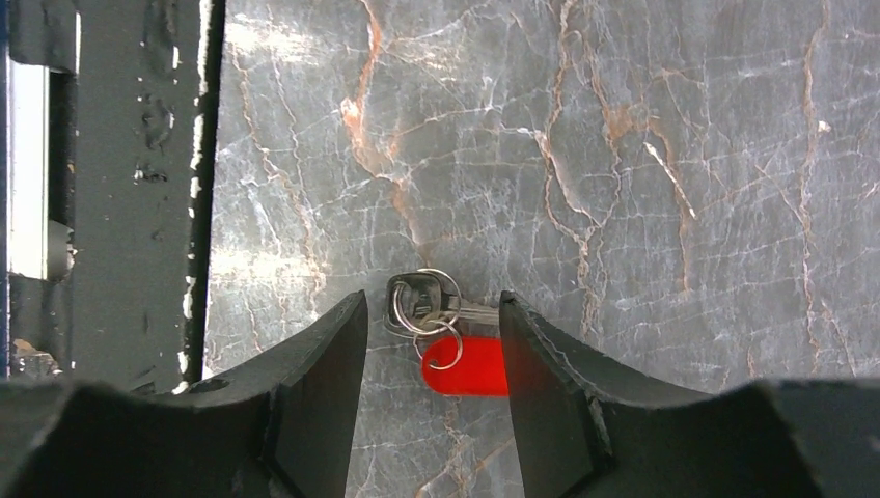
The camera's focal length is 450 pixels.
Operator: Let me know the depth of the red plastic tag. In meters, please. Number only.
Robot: 0.161
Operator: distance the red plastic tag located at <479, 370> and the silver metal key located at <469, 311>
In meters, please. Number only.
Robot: 0.022
